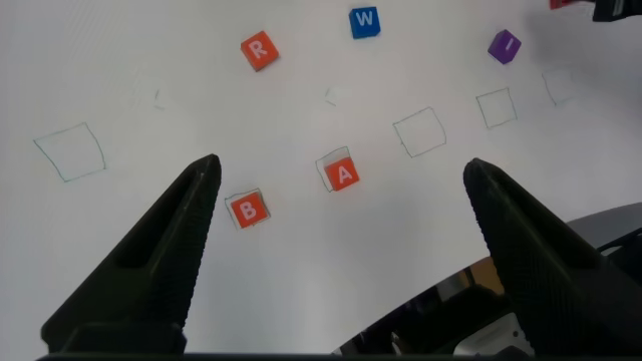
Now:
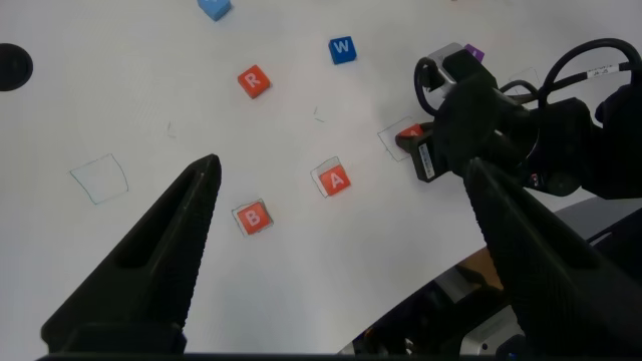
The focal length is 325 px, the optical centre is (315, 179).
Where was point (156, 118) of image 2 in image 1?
[142, 85]
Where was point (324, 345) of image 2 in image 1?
[318, 345]
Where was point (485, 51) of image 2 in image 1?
[522, 40]
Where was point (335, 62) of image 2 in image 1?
[355, 36]
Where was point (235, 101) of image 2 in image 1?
[235, 73]
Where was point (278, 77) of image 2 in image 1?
[288, 48]
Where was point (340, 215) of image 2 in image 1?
[344, 211]
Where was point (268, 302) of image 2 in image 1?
[259, 300]
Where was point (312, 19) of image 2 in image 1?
out of view
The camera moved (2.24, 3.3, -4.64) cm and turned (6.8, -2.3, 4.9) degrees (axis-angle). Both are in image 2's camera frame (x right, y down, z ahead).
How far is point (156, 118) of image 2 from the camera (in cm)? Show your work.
Match in image 1: (142, 85)
Lens distortion: small
Corrected for the turn = (142, 85) rotated by (-6.8, 2.3, -4.9) degrees = (157, 141)
Shift in y = 141 − 118 = 23 px
Pixels from centre = 141 − 179 = -38 px
Depth = (focal length × move down − pixels from centre × move ahead) / shift = (325 × 3.3 − (-38) × (-4.64)) / 23 = (1072.5 − 176.32) / 23 = 896.18 / 23 = 39.0 cm
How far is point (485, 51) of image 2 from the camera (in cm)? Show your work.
Match in image 1: (522, 40)
Lens distortion: small
Corrected for the turn = (522, 40) rotated by (-6.8, 2.3, -4.9) degrees = (520, 64)
Shift in x = 520 − 485 = 35 px
Pixels from centre = 520 − 315 = 205 px
Depth = (focal length × move right − pixels from centre × move ahead) / shift = (325 × 2.24 − 205 × (-4.64)) / 35 = (728 − (-951.2)) / 35 = 1679.2 / 35 = 48.0 cm
